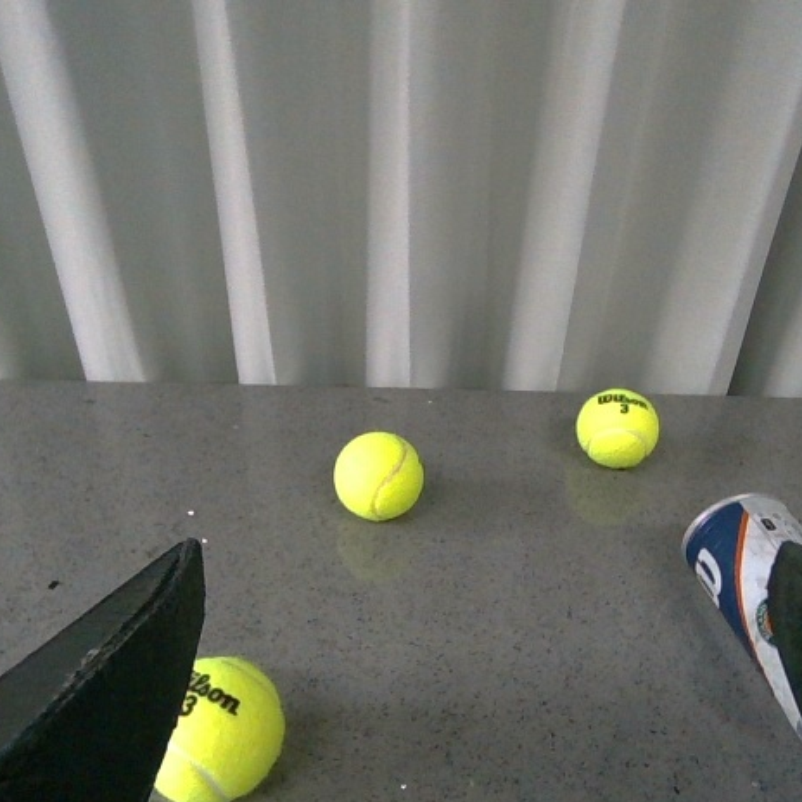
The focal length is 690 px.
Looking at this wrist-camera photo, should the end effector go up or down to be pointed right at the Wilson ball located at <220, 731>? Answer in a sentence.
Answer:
Camera frame says down.
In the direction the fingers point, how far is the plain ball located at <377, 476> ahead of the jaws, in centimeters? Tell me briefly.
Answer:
33.4cm ahead.
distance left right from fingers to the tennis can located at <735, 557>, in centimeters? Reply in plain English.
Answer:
Roughly 16.8cm to the right for the tennis can located at <735, 557>.
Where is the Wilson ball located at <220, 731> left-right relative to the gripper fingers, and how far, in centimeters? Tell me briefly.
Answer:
About 9.7cm to the left.
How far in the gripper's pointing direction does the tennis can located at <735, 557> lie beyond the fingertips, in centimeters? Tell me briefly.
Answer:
About 21.6cm, forward only.
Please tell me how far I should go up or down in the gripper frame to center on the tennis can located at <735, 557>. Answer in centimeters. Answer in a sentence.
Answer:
For the arm to point straight at the tennis can located at <735, 557>, its up/down shift in the gripper's own frame is 18.6cm down.
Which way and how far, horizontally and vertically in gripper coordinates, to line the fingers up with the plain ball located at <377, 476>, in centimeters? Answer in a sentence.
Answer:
To center the plain ball located at <377, 476> on the tool axis, the gripper moves 3.7cm to the left and 21.1cm down.
